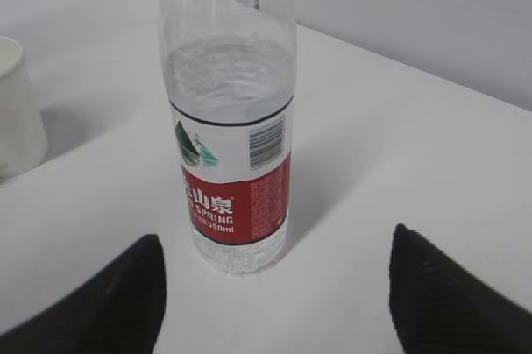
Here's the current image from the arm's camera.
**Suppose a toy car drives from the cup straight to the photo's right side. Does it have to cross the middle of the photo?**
yes

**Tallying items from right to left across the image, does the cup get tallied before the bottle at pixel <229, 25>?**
no

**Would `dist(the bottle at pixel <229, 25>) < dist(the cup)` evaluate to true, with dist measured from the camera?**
yes

